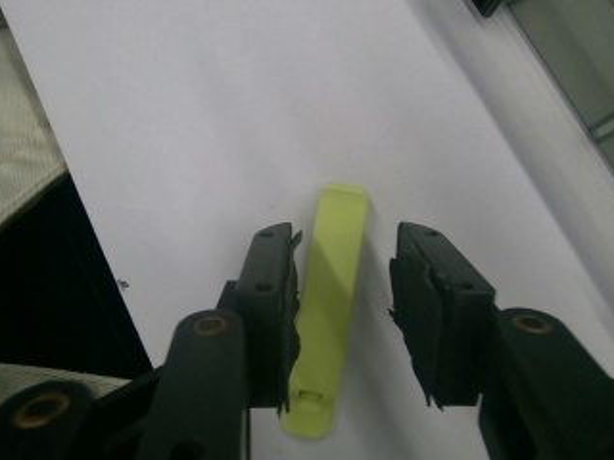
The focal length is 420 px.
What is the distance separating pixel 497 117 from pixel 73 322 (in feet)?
0.526

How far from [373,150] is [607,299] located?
7.7 cm

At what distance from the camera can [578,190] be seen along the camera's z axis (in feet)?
0.391

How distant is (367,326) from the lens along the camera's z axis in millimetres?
115

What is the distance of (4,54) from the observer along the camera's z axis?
0.207 meters

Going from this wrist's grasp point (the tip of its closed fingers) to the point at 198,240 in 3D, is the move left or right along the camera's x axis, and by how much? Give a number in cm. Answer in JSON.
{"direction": "left", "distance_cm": 4.0}

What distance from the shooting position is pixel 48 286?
15.5cm

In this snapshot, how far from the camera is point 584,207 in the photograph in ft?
0.389

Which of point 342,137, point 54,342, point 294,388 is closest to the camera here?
point 294,388

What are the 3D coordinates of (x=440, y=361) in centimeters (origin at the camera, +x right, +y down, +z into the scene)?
(2.3, 2.3, 7.1)

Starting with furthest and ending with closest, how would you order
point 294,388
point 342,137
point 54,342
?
1. point 54,342
2. point 342,137
3. point 294,388

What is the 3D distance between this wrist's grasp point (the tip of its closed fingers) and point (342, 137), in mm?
36

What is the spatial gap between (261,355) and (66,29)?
125mm

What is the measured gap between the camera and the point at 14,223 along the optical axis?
16.1 centimetres

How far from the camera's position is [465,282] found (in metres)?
0.071

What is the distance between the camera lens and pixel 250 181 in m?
0.123

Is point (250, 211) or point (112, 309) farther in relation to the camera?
point (112, 309)

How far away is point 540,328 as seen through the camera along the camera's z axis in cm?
6.2

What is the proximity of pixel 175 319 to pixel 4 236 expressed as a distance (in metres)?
0.089

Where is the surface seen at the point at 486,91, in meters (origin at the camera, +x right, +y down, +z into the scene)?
(0.054, -0.042, 0.124)

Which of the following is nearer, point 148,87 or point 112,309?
point 148,87

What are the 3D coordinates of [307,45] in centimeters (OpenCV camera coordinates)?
(0.0, -5.7, 12.8)

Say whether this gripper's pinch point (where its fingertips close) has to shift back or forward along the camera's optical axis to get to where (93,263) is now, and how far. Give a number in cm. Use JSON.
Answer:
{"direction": "forward", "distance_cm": 4.5}

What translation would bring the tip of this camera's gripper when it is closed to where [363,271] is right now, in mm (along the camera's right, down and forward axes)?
(7, 5, 5)

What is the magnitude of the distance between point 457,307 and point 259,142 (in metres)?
0.078

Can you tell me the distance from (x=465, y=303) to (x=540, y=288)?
0.062m

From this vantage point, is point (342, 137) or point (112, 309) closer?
point (342, 137)
